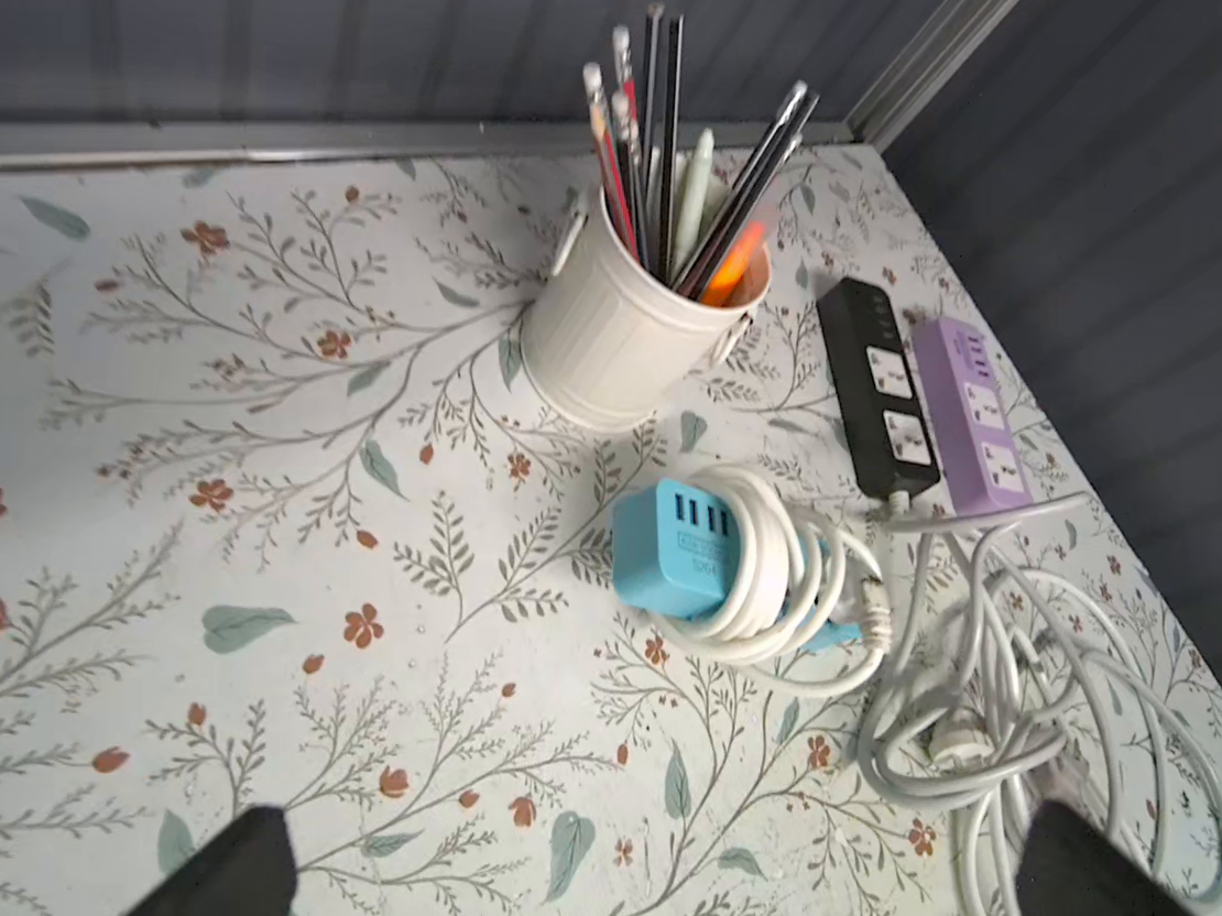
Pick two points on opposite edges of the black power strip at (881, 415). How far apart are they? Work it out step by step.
Real size ≈ 15.7 cm
Edges: (843, 278), (903, 492)
Size in pixels = √((903 − 843)² + (492 − 278)²) = 222 px
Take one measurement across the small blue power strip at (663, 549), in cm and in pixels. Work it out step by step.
Real size ≈ 6.2 cm
Edges: (612, 549), (739, 549)
Size in pixels = 739 − 612 = 127 px
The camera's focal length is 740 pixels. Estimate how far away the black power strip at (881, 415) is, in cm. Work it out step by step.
Depth = focal length × real size ÷ size in pixels = 740 × 15.7 ÷ 222 = 52.3 cm
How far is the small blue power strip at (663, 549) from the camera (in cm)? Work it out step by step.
Depth = focal length × real size ÷ size in pixels = 740 × 6.2 ÷ 127 = 36.1 cm
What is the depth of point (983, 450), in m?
0.54
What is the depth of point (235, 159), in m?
0.38
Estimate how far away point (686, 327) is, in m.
0.35
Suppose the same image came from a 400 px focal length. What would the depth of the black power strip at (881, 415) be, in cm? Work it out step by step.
Depth = focal length × real size ÷ size in pixels = 400 × 15.7 ÷ 222 = 28.3 cm
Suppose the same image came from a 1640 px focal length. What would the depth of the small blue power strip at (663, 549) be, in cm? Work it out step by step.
Depth = focal length × real size ÷ size in pixels = 1640 × 6.2 ÷ 127 = 80.1 cm
